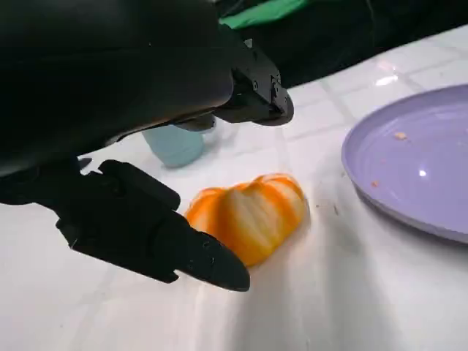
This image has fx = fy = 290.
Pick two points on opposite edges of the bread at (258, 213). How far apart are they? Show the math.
Real size ≈ 6.6 cm
Opposite edges: (223, 187), (289, 237)
Size in the image = √((289 - 223)² + (237 - 187)²) = 83 px
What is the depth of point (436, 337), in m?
0.146
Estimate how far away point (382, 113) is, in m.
0.285
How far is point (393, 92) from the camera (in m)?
0.370
